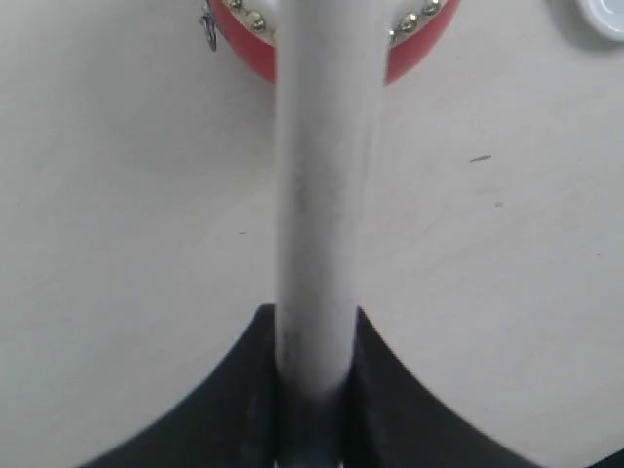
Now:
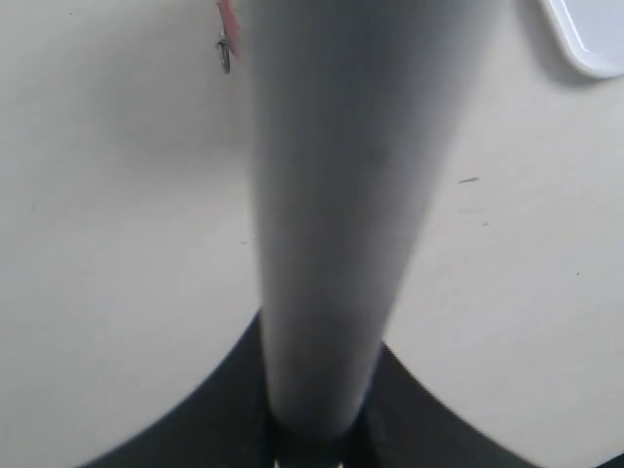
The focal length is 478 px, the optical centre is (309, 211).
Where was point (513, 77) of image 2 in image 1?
[529, 44]
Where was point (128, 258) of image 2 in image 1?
[121, 253]
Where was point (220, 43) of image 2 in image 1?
[204, 17]
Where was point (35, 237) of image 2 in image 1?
[23, 233]
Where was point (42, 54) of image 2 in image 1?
[17, 36]
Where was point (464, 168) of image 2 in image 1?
[477, 146]
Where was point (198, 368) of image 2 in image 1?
[200, 364]
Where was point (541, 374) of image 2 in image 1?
[560, 362]
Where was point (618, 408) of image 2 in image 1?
out of view
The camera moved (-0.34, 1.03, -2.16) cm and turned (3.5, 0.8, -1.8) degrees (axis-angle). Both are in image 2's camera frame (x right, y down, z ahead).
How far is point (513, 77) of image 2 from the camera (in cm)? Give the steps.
In image 1: (529, 44)
Lens distortion: small
Without the rotation = (529, 44) rotated by (-3.5, -0.8, 1.8) degrees = (522, 84)
Disparity in x = 522 − 513 = 9 px, too small to triangulate
Depth by eye ≈ 33.7 cm
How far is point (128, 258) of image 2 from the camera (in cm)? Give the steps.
In image 1: (121, 253)
Lens distortion: small
Without the rotation = (121, 253) rotated by (-3.5, -0.8, 1.8) degrees = (110, 277)
Disparity in y = 277 − 258 = 19 px
Pixels from centre = 277 − 211 = 66 px
Depth = (focal length × move down − pixels from centre × move ahead) ÷ disparity = (478 × 1.03 − 66 × (-2.16)) ÷ 19 = (492.34 − (-142.56)) ÷ 19 = 634.9 ÷ 19 = 33.4 cm
